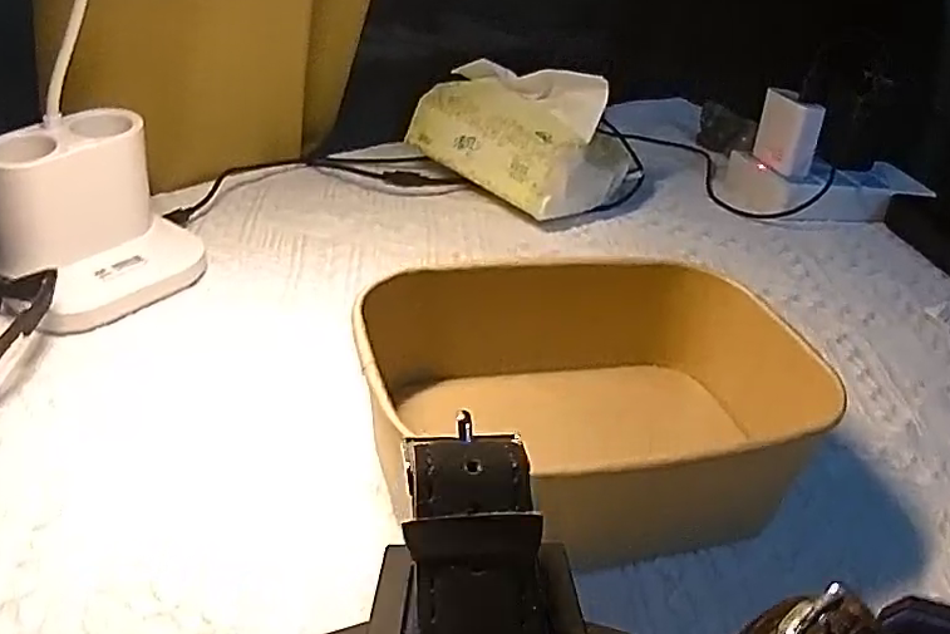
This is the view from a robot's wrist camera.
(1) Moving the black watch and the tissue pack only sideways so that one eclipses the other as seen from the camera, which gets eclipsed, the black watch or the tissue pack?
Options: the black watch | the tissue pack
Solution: the tissue pack
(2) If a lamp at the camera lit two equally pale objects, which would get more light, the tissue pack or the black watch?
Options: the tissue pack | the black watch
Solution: the black watch
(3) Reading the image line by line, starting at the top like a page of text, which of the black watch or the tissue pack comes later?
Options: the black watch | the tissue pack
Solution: the black watch
